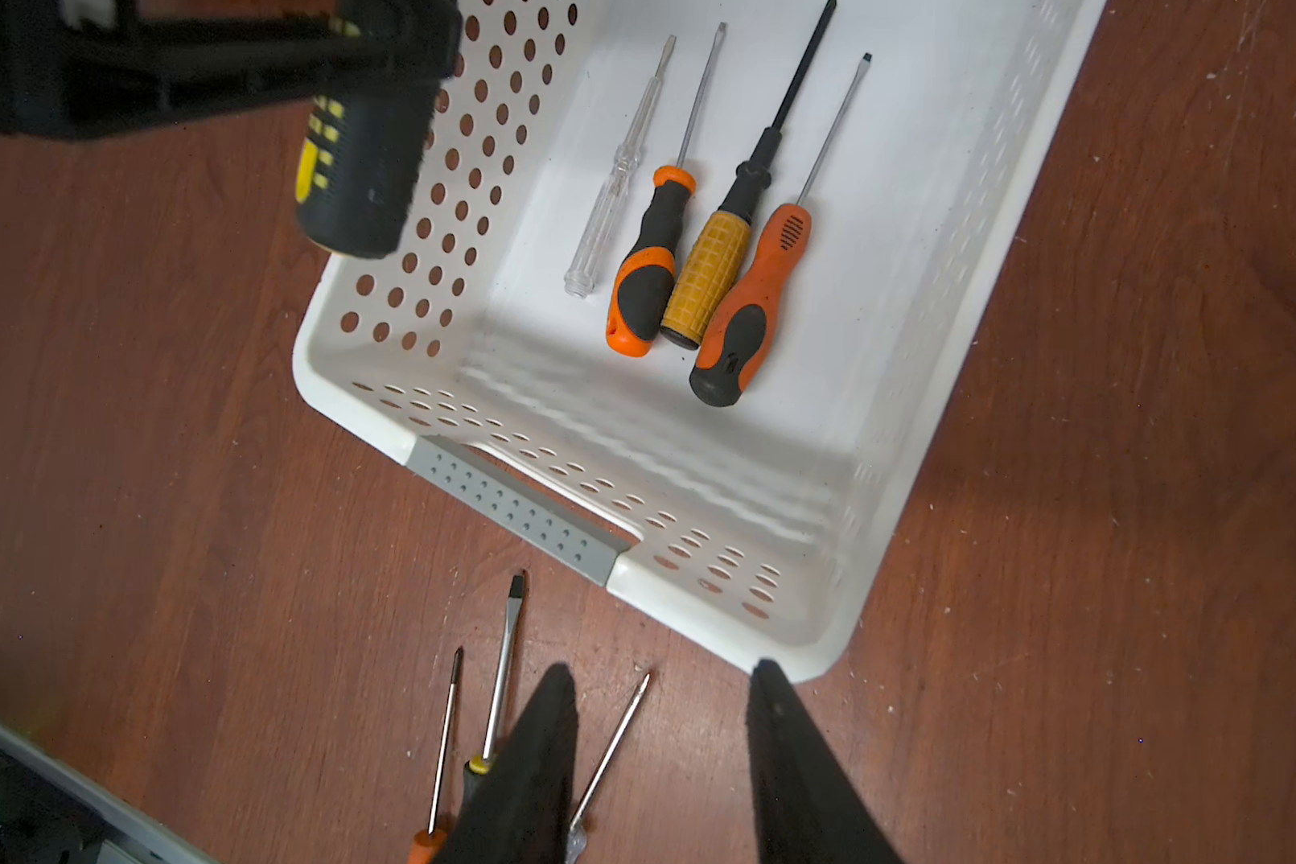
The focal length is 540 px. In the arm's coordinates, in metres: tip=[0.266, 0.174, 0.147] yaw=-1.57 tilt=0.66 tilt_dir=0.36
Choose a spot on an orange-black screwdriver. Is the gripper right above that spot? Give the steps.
Orange-black screwdriver: at (647, 273)
Where the gripper would land: (713, 614)
Offset right in the image ≈ -0.038 m
Offset up in the image ≈ 0.116 m
Image right, in the arm's axes = (cos(yaw), sin(yaw)) = (cos(-1.57), sin(-1.57)) = (0.001, -1.000)
Image up, in the arm's axes = (-sin(yaw), cos(yaw)) = (1.000, 0.001)
Move = offset right × image right + offset up × image up = -0.038 × (0.001, -1.000) + 0.116 × (1.000, 0.001) = (0.116, 0.038) m
Goal = tip + move = (0.266, 0.174) + (0.116, 0.038) = (0.382, 0.212) m
Distance to move = √(0.116² + 0.038²) = 0.122 m
Lined up (within 0.02 m)? 0.122 ≥ 0.02, so no
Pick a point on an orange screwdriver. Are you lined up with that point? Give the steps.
Orange screwdriver: at (738, 337)
Where the gripper would land: (713, 614)
Offset right in the image ≈ 0.001 m
Offset up in the image ≈ 0.085 m
Image right, in the arm's axes = (cos(yaw), sin(yaw)) = (cos(-1.57), sin(-1.57)) = (0.001, -1.000)
Image up, in the arm's axes = (-sin(yaw), cos(yaw)) = (1.000, 0.001)
Move = offset right × image right + offset up × image up = 0.001 × (0.001, -1.000) + 0.085 × (1.000, 0.001) = (0.085, -0.001) m
Goal = tip + move = (0.266, 0.174) + (0.085, -0.001) = (0.351, 0.173) m
Distance to move = √(0.085² + (-0.001)²) = 0.085 m
Lined up (within 0.02 m)? 0.085 ≥ 0.02, so no
